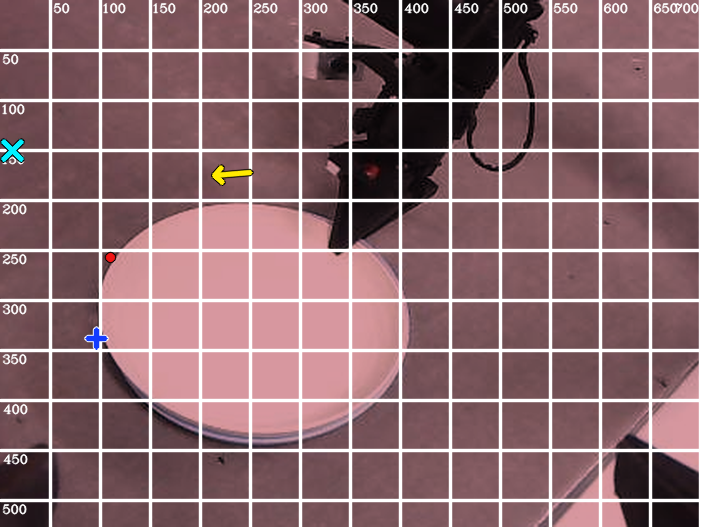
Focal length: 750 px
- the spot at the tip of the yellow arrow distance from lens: 0.62 m.
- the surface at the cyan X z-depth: 0.60 m.
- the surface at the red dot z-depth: 0.55 m.
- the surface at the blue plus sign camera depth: 0.50 m.
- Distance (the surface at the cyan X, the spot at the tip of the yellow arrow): 0.16 m.
